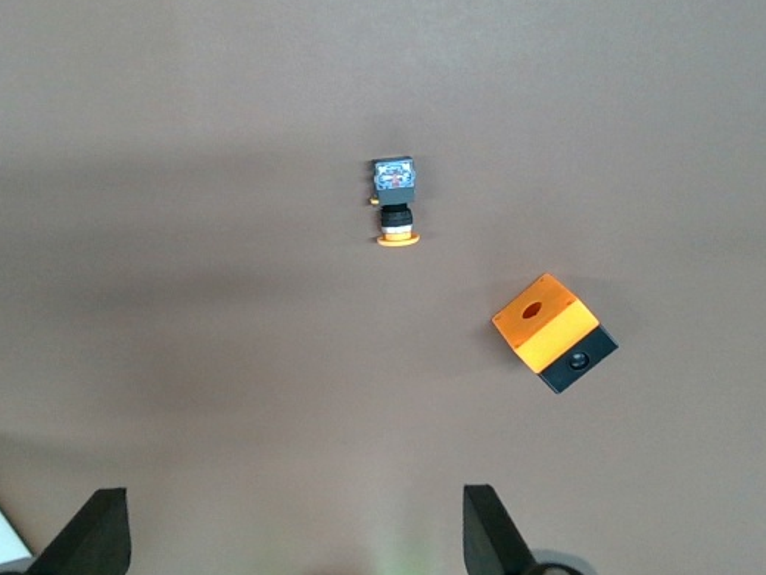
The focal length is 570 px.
the block at column 554, row 332 sideways distance from gripper	0.207m to the right
gripper advance to level with the block at column 554, row 332	0.332m
